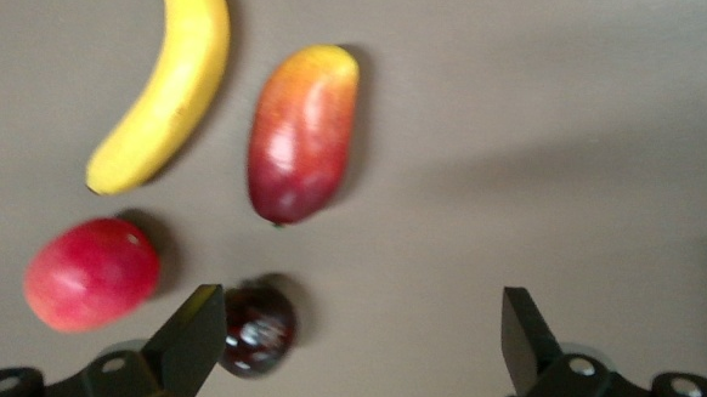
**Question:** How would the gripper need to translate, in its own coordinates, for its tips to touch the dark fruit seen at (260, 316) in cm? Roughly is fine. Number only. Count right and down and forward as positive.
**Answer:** (-8, 7, 14)

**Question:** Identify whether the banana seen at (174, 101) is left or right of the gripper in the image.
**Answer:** left

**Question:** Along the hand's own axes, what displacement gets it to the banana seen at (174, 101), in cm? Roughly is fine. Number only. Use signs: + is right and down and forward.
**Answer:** (-13, -7, 15)

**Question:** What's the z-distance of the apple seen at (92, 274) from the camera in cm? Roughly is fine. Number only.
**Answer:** 31

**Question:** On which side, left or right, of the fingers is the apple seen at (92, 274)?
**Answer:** left

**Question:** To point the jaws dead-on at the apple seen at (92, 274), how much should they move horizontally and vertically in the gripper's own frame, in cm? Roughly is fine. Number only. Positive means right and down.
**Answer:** (-19, 4)

